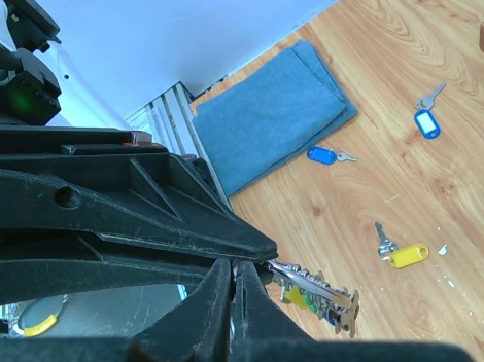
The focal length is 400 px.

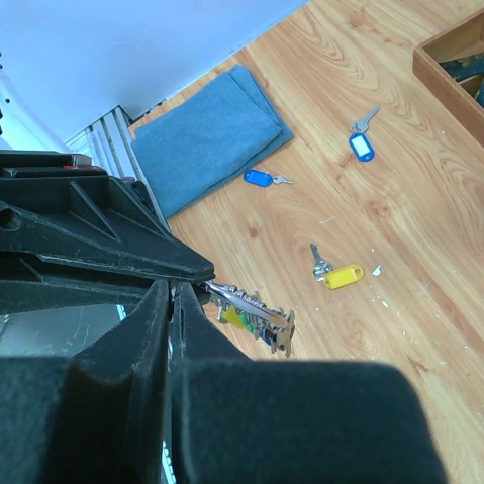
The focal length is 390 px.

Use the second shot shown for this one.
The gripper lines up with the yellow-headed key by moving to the right.
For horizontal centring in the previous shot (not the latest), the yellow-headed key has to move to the left.
